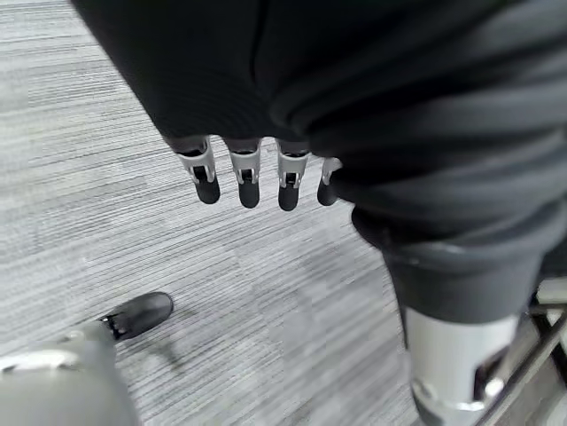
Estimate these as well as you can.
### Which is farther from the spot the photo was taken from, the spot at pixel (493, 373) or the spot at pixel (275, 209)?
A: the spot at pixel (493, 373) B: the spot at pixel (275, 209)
B

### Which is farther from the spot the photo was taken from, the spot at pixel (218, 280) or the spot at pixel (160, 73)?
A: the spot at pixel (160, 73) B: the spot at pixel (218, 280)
B

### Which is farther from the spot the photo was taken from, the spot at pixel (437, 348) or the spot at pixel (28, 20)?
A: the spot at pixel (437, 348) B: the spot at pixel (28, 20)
B

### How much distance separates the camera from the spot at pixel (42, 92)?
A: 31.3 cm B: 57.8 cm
B

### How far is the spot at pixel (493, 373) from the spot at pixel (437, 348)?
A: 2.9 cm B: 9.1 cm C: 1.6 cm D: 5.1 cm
C

